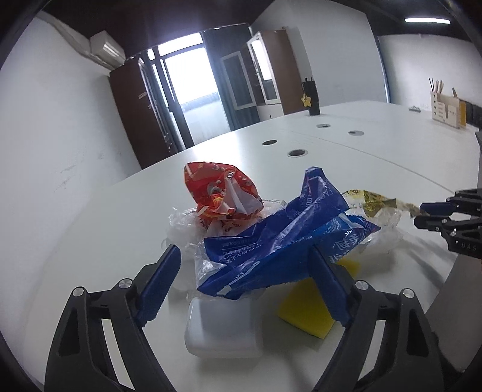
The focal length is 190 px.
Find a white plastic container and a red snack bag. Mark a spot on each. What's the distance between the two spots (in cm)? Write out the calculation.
White plastic container: at (221, 328), depth ≈ 12.3 cm
Red snack bag: at (223, 192), depth ≈ 19.8 cm
Gap across the image ≈ 11.3 cm
Depth gap = 19.8 − 12.3 = 7.5 cm
Total distance = √(gap across the image² + depth gap²) = √(11.3² + 7.5²) = 13.6 cm
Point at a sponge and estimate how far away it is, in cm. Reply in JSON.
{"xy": [303, 308], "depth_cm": 14.7}
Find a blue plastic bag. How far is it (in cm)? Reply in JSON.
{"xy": [268, 255], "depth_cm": 11.4}
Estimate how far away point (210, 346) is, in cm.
11.5
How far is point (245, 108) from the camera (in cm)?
294.6
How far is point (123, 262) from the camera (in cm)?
31.8
